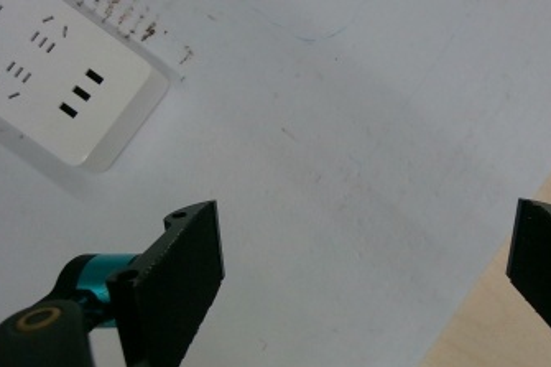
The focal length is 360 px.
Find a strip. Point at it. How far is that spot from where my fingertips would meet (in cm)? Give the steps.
Where the fingertips would meet: pixel (354, 224), depth ≈ 11.2 cm
Strip: pixel (56, 78), depth ≈ 23.1 cm
Ahead = object depth - fingertip depth = 23.1 - 11.2 = 11.9 cm
Right of the fingertips ≈ -18.5 cm
Down from the fingertips ≈ -8.7 cm
Straight-line distance = √(ahead² + right² + down²) = √(11.9² + (-18.5)² + (-8.7)²) = 23.7 cm
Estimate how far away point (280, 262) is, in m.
0.258
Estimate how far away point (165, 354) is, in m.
0.071
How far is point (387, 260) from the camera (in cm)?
25.9
